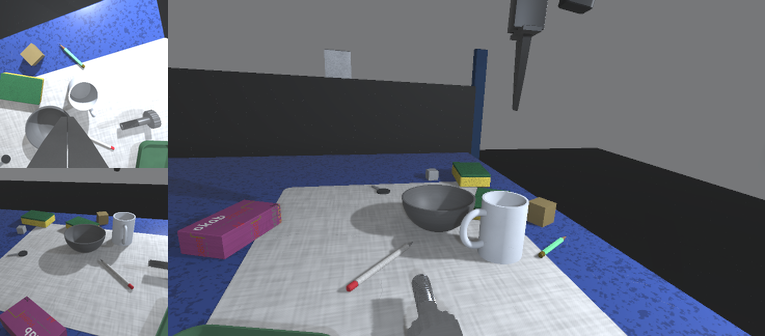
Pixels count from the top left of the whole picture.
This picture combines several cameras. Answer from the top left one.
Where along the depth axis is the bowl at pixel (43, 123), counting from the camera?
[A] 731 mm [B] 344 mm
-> B
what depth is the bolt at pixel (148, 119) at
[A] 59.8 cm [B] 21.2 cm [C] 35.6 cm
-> C
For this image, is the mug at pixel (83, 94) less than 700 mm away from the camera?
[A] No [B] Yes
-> B
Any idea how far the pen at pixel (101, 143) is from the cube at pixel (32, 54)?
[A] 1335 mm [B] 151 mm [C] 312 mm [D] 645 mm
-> C
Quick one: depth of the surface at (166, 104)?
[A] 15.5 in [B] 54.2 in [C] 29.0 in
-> A
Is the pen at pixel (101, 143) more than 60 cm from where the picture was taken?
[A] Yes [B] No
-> B
